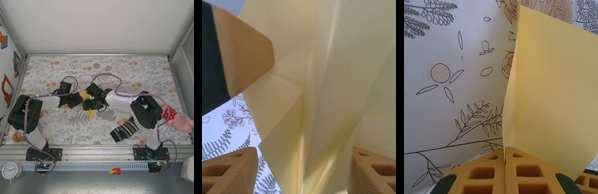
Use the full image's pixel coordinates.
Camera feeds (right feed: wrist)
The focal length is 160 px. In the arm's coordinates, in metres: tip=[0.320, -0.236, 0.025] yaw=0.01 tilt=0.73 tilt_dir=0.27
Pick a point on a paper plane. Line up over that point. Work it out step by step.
Paper plane: pixel (564, 97)
Spot straight below the gripper: (489, 145)
Offset right in the image ~ 0.041 m
Offset up in the image ~ 0.031 m
Image right, in the arm's axes = (cos(yaw), sin(yaw)) = (cos(0.01), sin(0.01)) = (1.000, 0.010)
Image up, in the arm's axes = (-sin(yaw), cos(yaw)) = (-0.010, 1.000)
Move = offset right * image right + offset up * image up = 0.041 * (1.000, 0.010) + 0.031 * (-0.010, 1.000) = (0.041, 0.031) m
Target = tip + move = (0.320, -0.236) + (0.041, 0.031) = (0.361, -0.205) m
Distance to move = sqrt(0.041**2 + 0.031**2) = 0.051 m
Lined up already (within 0.02 m)? 0.051 >= 0.02, so no
